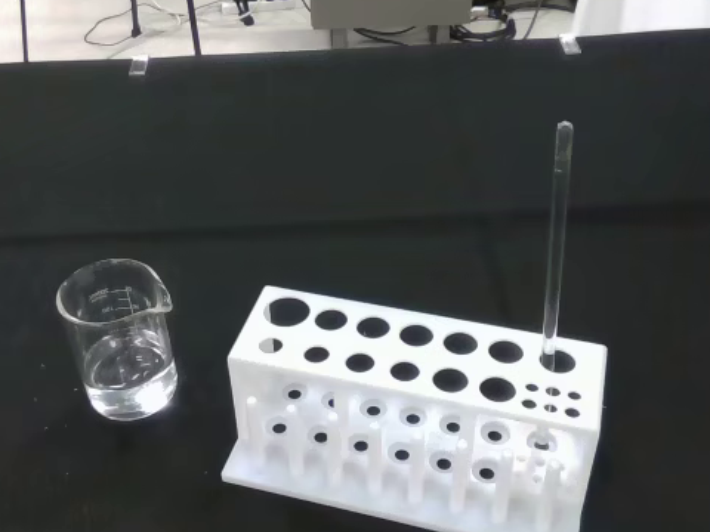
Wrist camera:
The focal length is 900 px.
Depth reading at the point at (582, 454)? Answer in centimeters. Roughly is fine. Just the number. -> 54
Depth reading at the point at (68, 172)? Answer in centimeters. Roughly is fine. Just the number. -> 88
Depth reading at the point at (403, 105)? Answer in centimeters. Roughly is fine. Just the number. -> 97
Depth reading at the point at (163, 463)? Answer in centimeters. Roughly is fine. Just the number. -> 61
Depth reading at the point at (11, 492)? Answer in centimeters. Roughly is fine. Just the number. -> 60
